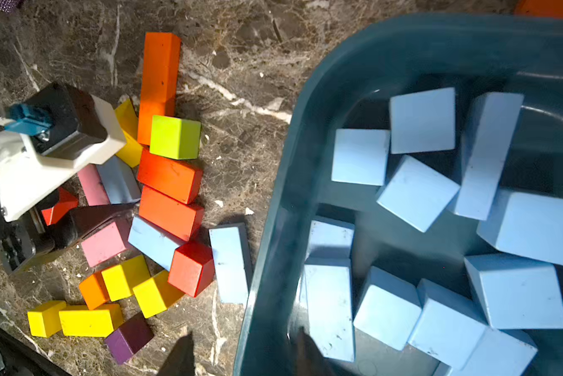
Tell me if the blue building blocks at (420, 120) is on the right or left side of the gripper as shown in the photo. right
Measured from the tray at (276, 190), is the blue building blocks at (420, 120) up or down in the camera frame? up
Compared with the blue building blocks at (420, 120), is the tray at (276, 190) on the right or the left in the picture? left
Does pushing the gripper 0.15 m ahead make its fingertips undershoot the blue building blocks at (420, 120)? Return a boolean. false
